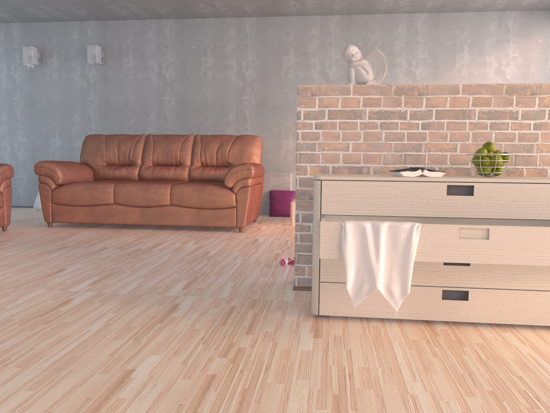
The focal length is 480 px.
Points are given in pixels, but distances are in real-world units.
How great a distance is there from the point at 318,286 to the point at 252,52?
4627 mm

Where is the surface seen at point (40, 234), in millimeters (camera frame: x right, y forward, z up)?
(-2093, 4243, -251)

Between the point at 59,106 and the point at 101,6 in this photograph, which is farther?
the point at 59,106

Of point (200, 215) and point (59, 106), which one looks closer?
point (200, 215)

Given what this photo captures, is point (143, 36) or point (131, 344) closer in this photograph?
point (131, 344)

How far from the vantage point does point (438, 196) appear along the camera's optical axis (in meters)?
1.94

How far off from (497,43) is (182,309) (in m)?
5.26

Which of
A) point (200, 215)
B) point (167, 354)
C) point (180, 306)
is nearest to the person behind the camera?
point (167, 354)

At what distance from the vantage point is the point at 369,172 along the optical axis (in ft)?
7.90

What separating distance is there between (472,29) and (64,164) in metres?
4.89

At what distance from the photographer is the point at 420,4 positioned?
214 inches

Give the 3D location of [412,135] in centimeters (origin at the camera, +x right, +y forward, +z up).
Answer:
(68, 237, 35)

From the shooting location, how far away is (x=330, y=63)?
233 inches

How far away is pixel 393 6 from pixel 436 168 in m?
3.83

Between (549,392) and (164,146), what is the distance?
4.48 m

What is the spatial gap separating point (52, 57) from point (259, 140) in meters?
3.25

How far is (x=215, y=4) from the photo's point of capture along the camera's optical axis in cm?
549

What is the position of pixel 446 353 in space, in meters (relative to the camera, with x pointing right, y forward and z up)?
(0.61, 1.70, -0.52)

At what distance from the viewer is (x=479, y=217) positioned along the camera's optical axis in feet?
6.32

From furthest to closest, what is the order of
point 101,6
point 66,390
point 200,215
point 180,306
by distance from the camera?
1. point 101,6
2. point 200,215
3. point 180,306
4. point 66,390

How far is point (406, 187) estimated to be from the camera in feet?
6.39

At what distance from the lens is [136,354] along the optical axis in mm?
1653

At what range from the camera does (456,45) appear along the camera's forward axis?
5.74 metres
